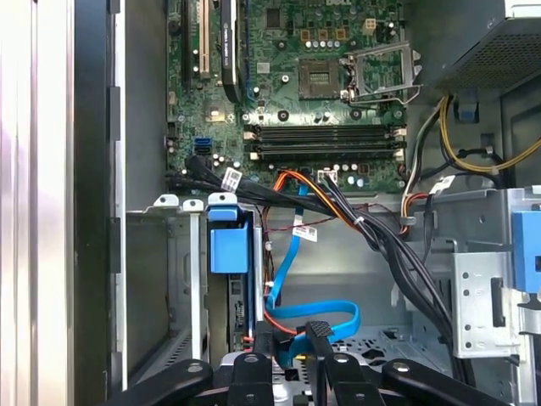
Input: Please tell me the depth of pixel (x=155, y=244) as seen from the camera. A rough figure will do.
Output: 0.32 meters
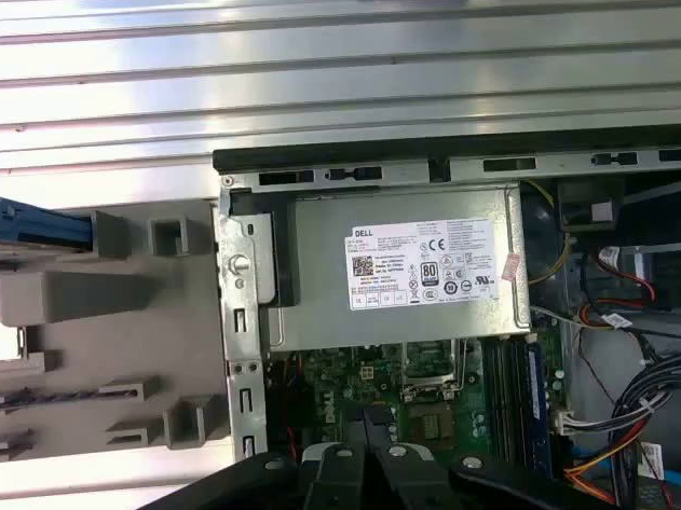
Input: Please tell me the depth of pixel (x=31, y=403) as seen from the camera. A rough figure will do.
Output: 0.34 meters
